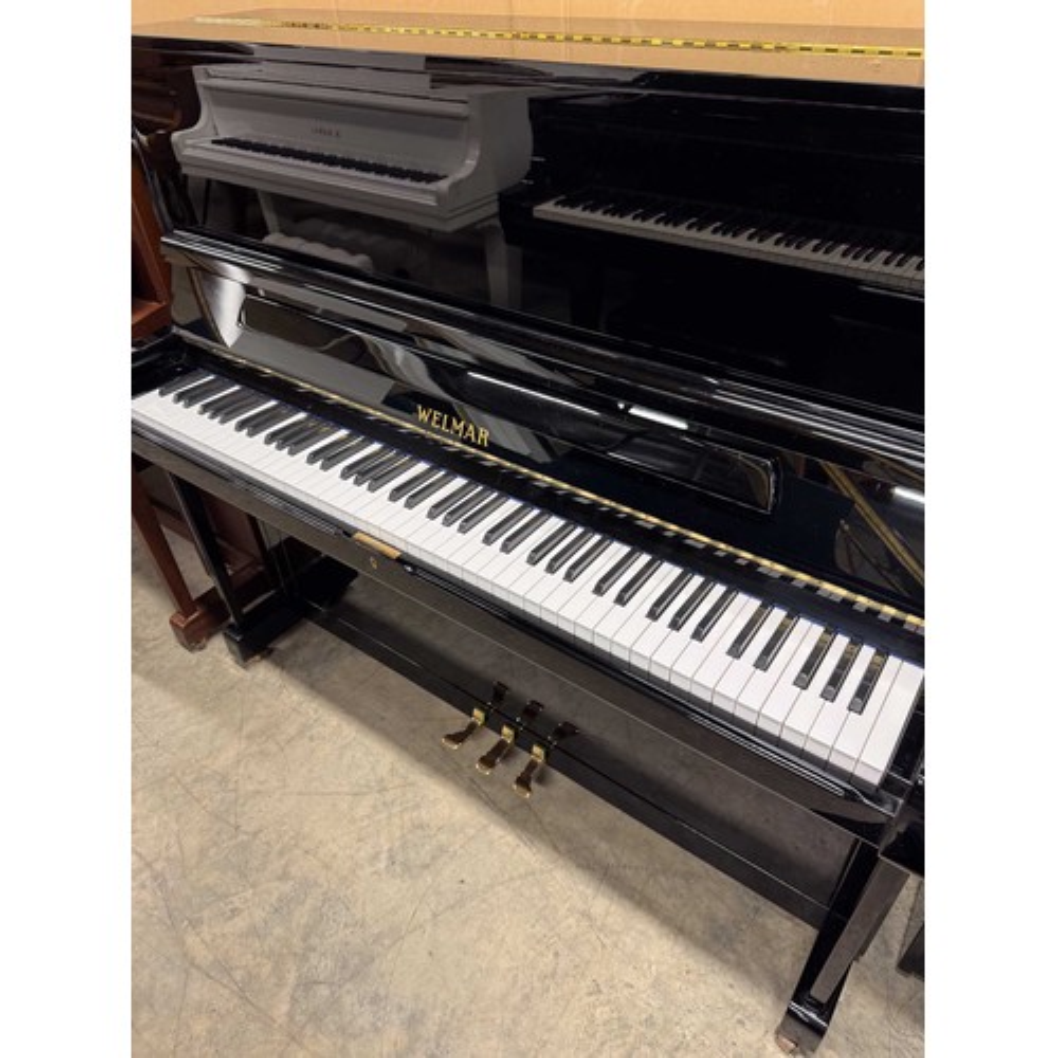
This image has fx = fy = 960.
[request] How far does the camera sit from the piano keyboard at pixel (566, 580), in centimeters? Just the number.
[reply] 115.6
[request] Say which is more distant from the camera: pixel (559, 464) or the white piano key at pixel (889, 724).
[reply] pixel (559, 464)
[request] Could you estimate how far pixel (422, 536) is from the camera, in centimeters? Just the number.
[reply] 124.1
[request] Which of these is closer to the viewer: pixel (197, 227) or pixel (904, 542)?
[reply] pixel (904, 542)
